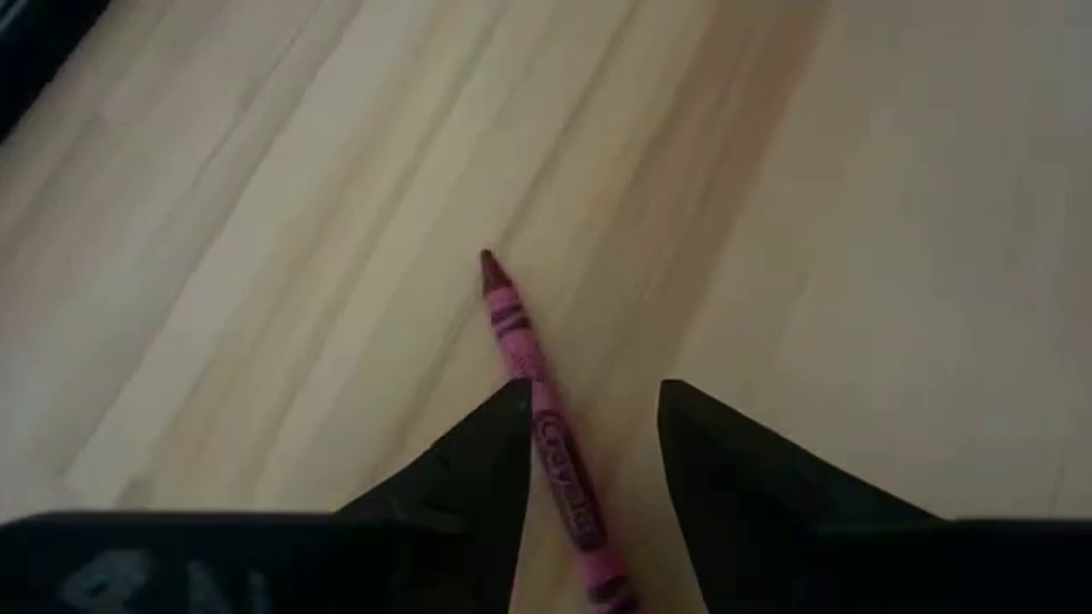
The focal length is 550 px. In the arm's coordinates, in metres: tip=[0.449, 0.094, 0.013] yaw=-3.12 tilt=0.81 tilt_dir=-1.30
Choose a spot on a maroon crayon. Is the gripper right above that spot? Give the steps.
Maroon crayon: at (512, 333)
Going straight down, the gripper lands at: (609, 421)
Gap right in the picture ≈ -0.021 m
Gap up in the picture ≈ 0.020 m
Picture right, in the arm's axes = (cos(yaw), sin(yaw)) = (cos(-3.12), sin(-3.12)) = (-1.000, -0.022)
Picture up, in the arm's axes = (-sin(yaw), cos(yaw)) = (0.022, -1.000)
Move = gap right · picture right + gap up · picture up = -0.021 · (-1.000, -0.022) + 0.020 · (0.022, -1.000) = (0.021, -0.020) m
Target = tip + move = (0.449, 0.094) + (0.021, -0.020) = (0.470, 0.074) m
Length of the move = √(0.021² + (-0.020)²) = 0.029 m
Lined up (within 0.02 m)? 0.029 ≥ 0.02, so no
